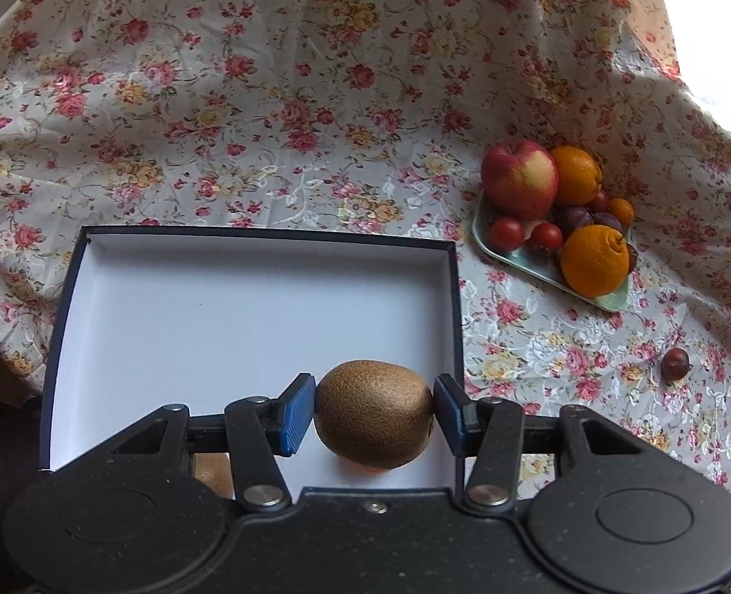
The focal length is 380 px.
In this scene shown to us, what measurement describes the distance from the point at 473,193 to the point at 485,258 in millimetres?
77

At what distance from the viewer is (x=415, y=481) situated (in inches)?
10.17

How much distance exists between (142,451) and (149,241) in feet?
0.838

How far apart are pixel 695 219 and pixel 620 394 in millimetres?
226

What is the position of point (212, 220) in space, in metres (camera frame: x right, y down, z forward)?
(-0.141, -0.070, 0.328)

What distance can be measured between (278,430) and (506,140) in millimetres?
396

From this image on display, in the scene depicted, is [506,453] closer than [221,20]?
Yes

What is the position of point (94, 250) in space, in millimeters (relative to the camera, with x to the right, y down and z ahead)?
(-248, -41, 284)

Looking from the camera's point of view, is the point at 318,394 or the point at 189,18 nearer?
the point at 318,394

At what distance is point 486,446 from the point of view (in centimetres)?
7.6

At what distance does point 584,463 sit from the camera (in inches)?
2.49

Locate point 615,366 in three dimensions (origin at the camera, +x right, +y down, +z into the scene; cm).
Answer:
(24.1, 6.8, 30.9)

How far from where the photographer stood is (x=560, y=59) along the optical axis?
296 mm

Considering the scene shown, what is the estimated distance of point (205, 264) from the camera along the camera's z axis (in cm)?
30.3

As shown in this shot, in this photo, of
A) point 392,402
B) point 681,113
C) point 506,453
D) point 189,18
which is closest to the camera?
point 506,453

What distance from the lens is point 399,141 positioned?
0.373 meters

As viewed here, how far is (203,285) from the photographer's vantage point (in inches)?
11.75

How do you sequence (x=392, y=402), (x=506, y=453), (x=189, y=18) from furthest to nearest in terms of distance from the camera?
(x=189, y=18) > (x=392, y=402) > (x=506, y=453)

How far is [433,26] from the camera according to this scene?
0.955 ft

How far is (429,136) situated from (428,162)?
0.100ft

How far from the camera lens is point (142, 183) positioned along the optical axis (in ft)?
1.034

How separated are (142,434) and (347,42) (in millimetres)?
353

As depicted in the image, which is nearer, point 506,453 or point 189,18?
point 506,453
